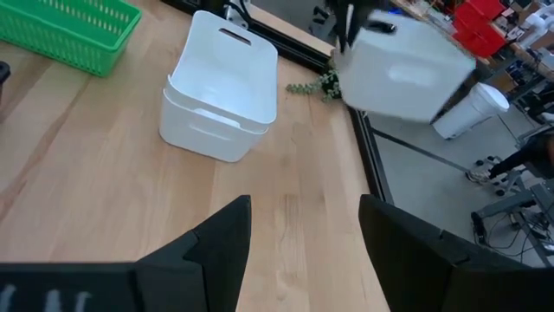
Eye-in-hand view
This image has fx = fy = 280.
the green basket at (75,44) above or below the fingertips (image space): above
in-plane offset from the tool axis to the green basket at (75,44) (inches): left 10.2, then up 2.6
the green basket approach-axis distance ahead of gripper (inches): 10.6
